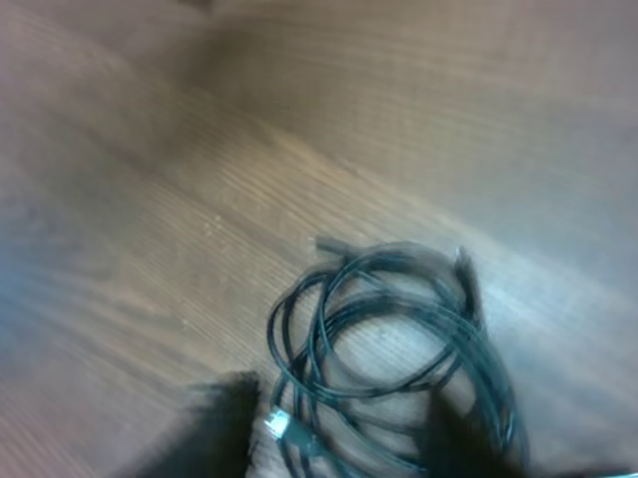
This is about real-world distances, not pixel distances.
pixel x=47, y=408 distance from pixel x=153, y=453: 102 mm
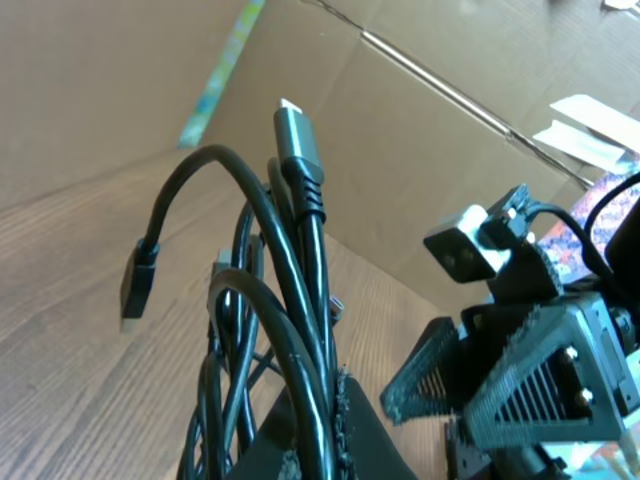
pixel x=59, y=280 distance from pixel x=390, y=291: 691 mm
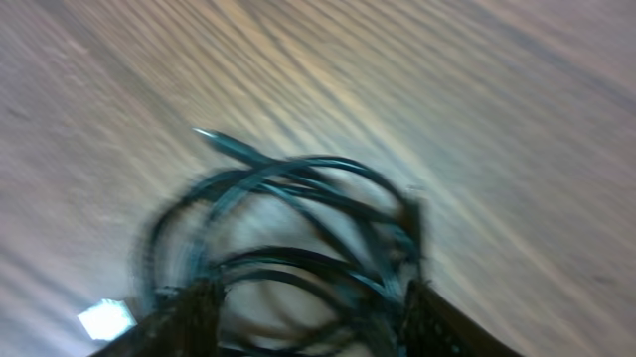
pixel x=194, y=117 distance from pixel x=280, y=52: 60 mm
